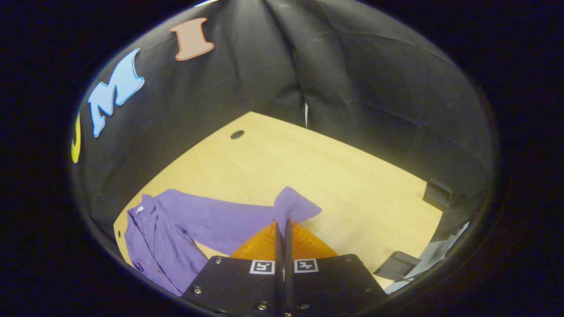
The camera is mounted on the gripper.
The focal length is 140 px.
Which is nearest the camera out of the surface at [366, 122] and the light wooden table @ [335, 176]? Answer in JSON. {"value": "light wooden table @ [335, 176]"}
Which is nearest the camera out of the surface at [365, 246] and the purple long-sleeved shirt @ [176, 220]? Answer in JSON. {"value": "surface at [365, 246]"}
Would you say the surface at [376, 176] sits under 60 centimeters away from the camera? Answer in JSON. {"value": true}
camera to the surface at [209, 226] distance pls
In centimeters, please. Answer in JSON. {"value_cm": 23.3}
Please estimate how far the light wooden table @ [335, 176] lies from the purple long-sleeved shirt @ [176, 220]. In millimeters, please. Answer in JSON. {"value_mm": 391}
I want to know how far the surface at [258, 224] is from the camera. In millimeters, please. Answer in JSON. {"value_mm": 223}
